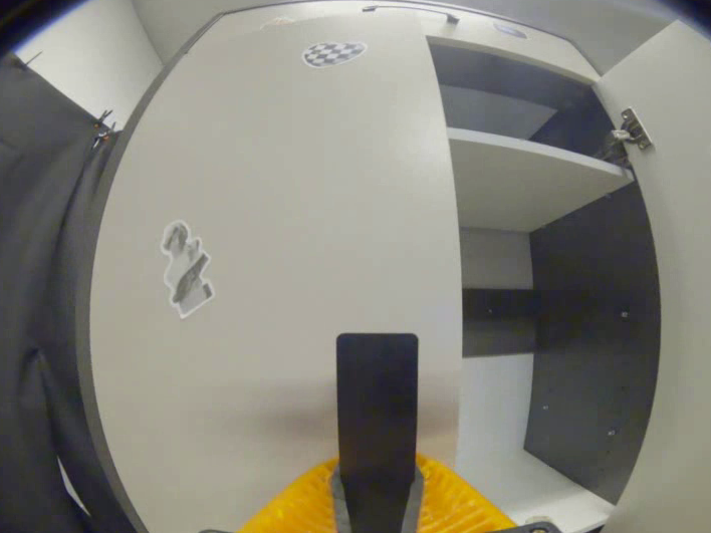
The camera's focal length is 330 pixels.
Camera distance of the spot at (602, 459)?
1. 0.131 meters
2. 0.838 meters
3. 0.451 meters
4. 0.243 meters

4.

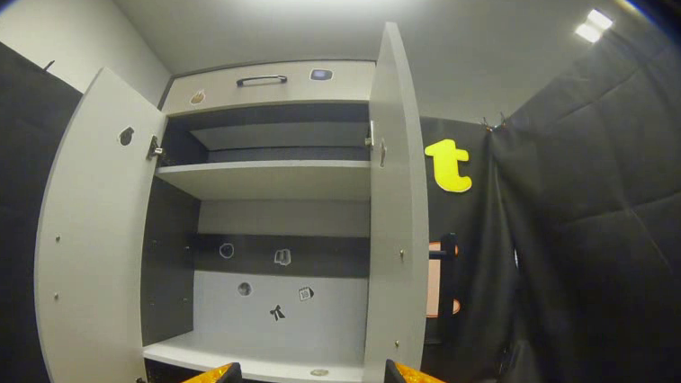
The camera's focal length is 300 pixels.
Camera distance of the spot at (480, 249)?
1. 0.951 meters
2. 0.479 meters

1.

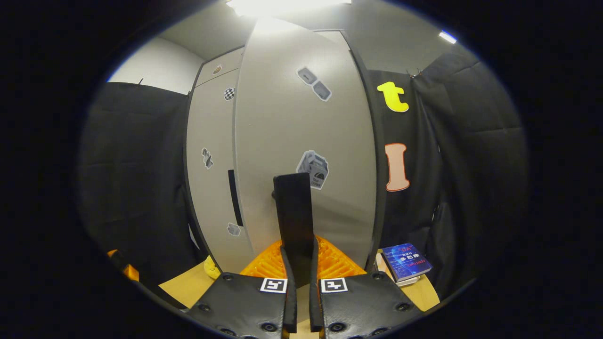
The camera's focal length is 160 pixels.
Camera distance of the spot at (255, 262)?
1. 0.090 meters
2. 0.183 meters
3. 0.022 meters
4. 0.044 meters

1.

